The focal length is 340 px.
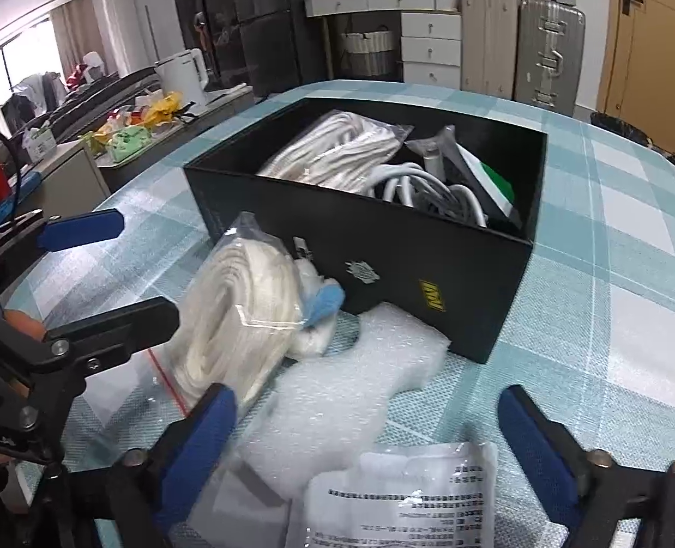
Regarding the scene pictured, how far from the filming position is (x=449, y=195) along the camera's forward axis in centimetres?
13.3

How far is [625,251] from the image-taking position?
180mm

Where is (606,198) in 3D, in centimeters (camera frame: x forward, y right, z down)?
(22.8, 24.3, -7.5)

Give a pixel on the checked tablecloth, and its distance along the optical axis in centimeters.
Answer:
(624, 356), 12.7 centimeters

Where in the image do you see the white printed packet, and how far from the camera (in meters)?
(395, 514), 0.096 meters

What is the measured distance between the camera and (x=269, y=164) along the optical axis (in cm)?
19.4

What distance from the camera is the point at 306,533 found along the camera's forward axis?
3.54 inches

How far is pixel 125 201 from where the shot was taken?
1.063 feet

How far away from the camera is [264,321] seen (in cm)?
12.0

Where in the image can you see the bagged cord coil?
[236, 323]

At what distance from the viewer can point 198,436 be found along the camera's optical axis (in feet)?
0.260

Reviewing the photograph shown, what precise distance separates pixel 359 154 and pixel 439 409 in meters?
0.146

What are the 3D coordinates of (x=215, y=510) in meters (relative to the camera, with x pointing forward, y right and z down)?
(0.108, -0.054, 0.097)

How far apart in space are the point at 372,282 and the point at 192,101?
3.452 feet

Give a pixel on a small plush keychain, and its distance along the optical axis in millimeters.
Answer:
(318,312), 139 millimeters

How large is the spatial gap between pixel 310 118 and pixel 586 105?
229.2 cm

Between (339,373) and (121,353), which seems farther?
(339,373)

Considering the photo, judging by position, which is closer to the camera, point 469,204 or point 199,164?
point 469,204

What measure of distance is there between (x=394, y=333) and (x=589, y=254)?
0.162 m

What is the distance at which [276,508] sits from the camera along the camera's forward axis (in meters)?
0.108

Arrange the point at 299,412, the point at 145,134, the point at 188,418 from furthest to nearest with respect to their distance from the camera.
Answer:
the point at 145,134
the point at 299,412
the point at 188,418
